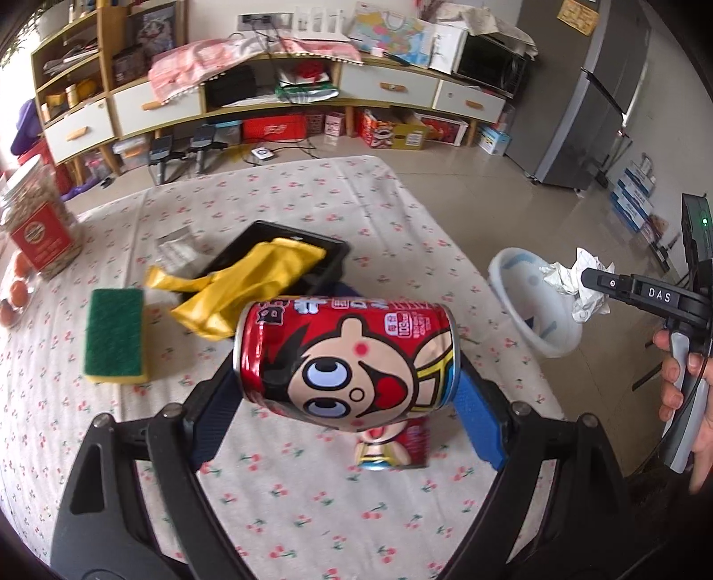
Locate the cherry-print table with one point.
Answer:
[290, 504]

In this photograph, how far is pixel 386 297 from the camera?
0.271 meters

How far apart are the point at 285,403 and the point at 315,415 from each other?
0.040 ft

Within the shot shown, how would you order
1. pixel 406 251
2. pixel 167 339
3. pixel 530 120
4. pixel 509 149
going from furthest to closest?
pixel 509 149 → pixel 530 120 → pixel 406 251 → pixel 167 339

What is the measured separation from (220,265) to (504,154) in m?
1.862

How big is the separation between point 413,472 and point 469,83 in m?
1.524

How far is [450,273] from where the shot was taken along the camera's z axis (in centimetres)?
30.7

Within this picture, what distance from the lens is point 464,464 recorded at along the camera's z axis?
17.7cm

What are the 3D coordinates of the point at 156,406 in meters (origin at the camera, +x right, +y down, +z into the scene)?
(-0.159, 0.106, 0.173)

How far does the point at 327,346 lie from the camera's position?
0.095 metres

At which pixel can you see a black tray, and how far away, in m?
(327, 245), 0.231 m

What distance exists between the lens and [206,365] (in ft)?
0.676

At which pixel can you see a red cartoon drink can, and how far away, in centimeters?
[348,357], 9.4 centimeters

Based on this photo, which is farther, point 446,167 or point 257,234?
point 446,167

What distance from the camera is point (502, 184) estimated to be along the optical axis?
1.167 metres

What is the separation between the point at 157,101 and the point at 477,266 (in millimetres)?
1281

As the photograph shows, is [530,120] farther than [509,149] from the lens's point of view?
No

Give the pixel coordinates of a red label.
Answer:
(35, 227)

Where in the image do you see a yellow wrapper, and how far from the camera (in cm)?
(250, 285), 19.5 cm

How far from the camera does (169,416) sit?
6.3 centimetres

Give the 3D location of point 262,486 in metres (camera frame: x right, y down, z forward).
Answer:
(-0.062, 0.152, 0.155)

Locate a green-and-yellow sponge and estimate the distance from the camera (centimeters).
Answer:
(115, 335), 16.8 centimeters

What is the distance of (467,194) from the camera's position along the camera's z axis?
3.376 ft
